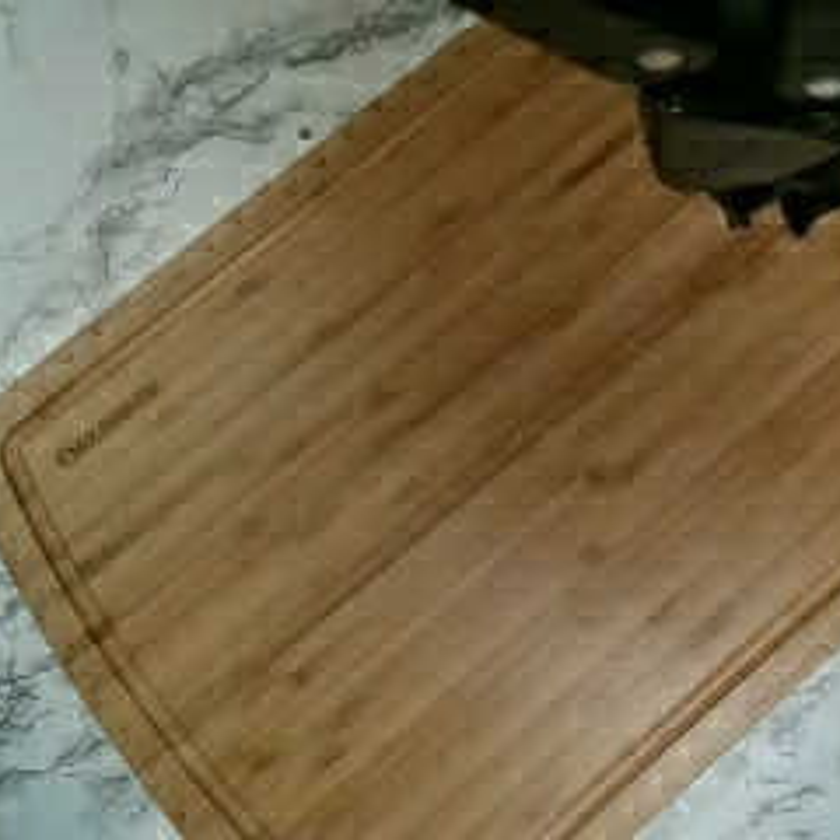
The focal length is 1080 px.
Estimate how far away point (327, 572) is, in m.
0.42
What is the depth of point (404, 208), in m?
0.45
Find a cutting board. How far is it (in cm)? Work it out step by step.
Location: (495, 463)
Edges: (322, 145), (768, 706)
Size in the image = sqrt((768 - 322)^2 + (706 - 145)^2) = 717 px
True size ≈ 29.3 cm
Distance from the camera = focal length * true size / size in the image = 1080 * 29.3 / 717 = 44.1 cm
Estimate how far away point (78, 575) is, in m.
0.43
